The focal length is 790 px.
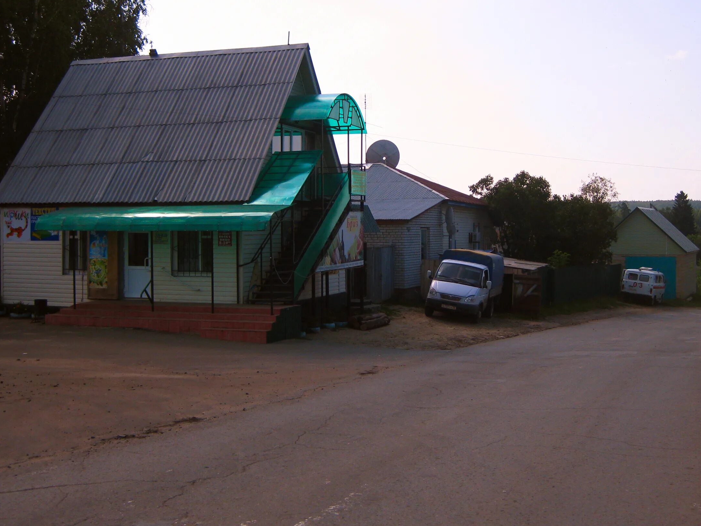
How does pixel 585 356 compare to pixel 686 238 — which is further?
pixel 686 238

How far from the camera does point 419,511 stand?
6202 millimetres

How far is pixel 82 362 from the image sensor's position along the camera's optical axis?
14727mm

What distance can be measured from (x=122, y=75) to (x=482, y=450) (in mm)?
19951

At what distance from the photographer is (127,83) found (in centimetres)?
2423

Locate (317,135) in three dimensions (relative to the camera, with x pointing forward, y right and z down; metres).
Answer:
(24.26, -1.02, -3.94)

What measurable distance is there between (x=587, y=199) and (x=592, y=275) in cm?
643

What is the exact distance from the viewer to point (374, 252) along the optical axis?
90.9ft

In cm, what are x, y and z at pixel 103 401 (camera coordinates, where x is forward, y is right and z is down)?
(1097, -336, 189)

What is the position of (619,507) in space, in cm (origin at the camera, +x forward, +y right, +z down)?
(630, 217, 197)

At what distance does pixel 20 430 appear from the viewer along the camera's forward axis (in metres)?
9.30

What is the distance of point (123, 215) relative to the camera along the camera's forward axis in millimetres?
19570

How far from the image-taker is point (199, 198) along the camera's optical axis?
20161mm

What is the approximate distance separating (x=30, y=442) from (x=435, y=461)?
4.45 m

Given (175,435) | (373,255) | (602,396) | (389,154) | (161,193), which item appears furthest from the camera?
(389,154)

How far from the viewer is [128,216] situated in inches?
765

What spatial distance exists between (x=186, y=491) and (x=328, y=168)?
17873 millimetres

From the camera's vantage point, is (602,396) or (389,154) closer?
(602,396)

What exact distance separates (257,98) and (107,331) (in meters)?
7.53

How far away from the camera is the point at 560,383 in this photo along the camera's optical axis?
12817 millimetres

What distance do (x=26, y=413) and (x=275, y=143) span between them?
14188 mm

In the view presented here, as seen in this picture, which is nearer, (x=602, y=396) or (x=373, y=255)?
(x=602, y=396)

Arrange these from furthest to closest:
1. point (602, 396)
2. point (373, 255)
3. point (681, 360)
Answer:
point (373, 255) > point (681, 360) > point (602, 396)
